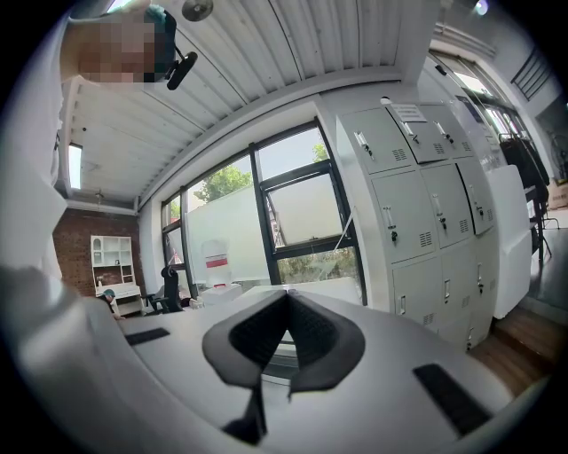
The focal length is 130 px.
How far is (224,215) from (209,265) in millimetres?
979

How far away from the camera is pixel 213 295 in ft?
3.357

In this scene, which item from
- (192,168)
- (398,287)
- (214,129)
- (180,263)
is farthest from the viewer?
(180,263)

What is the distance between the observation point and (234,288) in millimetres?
1160

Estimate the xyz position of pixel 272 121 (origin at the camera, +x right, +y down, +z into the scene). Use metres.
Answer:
(-0.173, -1.288, 1.422)

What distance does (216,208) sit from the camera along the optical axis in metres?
1.973

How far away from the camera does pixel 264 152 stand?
5.746 ft

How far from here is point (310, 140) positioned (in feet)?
5.053

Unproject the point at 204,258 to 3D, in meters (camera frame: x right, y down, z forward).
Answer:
(-0.777, 0.313, 1.136)

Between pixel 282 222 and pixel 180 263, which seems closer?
pixel 282 222

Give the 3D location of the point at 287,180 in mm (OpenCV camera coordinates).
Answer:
(14, -524, 1514)

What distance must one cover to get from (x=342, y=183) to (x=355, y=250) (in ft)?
2.243

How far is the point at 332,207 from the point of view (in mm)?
1482

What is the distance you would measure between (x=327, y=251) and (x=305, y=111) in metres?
1.676

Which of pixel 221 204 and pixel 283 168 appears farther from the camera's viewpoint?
pixel 221 204

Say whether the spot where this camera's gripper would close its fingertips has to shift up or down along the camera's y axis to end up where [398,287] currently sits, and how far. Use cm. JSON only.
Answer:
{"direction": "down", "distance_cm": 25.0}

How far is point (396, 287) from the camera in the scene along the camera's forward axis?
50.9cm

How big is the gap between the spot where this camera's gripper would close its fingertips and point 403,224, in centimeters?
69.5

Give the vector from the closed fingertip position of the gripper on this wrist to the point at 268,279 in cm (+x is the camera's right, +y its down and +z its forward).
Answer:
(-22.3, 63.0, 150.0)

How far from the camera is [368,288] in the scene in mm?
1047

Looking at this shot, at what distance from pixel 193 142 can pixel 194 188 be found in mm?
867

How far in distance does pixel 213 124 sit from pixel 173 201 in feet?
6.416

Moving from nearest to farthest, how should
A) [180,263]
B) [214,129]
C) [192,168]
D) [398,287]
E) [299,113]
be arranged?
[398,287] → [299,113] → [214,129] → [192,168] → [180,263]

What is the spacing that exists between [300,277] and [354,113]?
5.225ft

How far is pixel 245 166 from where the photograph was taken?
1834 mm

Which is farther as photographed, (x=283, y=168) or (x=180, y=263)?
(x=180, y=263)

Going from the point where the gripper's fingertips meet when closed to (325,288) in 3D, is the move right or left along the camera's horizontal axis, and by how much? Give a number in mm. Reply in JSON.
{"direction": "right", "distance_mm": 133}
